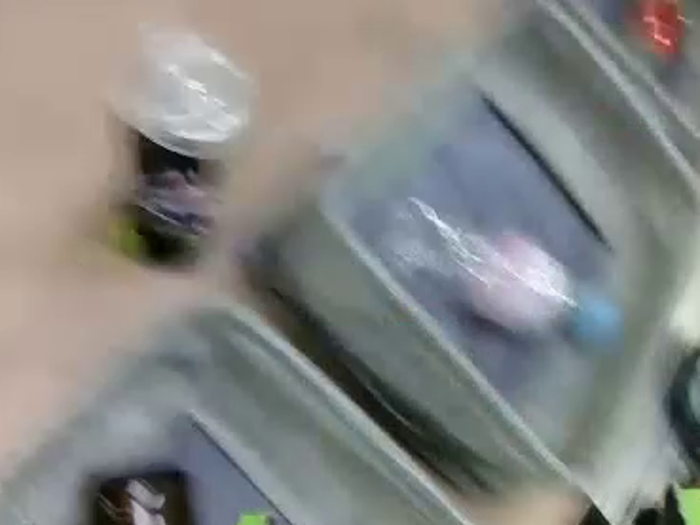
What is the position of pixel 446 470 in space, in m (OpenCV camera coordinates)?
(0.057, 0.122, 0.390)

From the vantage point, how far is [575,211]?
1.741ft

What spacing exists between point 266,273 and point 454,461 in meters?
0.156

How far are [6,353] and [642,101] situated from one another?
49.7 cm

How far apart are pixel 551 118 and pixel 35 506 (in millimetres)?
455

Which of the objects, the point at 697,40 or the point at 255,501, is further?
the point at 697,40

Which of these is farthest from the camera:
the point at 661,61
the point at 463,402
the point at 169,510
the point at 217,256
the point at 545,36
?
the point at 661,61

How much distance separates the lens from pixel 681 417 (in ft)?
2.231

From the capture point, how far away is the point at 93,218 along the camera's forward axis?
15.21 inches

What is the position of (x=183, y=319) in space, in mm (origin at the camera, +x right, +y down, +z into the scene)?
(-75, 25, 304)

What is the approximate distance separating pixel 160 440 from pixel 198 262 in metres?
0.110

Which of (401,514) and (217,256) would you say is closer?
(401,514)

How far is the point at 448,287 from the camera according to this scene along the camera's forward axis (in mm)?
453

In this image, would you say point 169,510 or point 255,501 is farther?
point 255,501

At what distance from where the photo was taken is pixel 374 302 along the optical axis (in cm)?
33.3

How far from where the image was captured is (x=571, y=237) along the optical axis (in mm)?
519

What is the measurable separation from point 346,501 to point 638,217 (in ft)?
1.103

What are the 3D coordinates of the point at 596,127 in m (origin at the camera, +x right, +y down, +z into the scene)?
(0.195, -0.110, 0.517)

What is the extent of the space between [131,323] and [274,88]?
7.74 inches

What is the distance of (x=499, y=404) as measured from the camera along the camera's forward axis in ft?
1.070

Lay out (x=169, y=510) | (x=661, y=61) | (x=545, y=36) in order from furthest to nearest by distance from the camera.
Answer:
(x=661, y=61) → (x=545, y=36) → (x=169, y=510)

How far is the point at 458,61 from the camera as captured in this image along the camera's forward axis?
0.397m

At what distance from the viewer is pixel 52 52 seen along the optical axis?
0.415m
